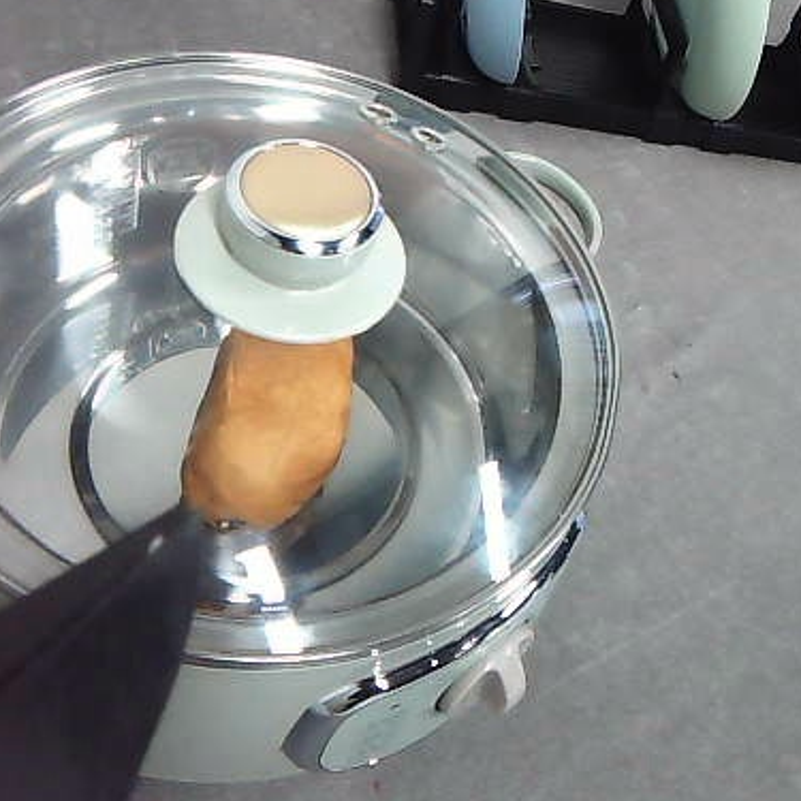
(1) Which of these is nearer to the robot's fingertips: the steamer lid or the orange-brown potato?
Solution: the orange-brown potato
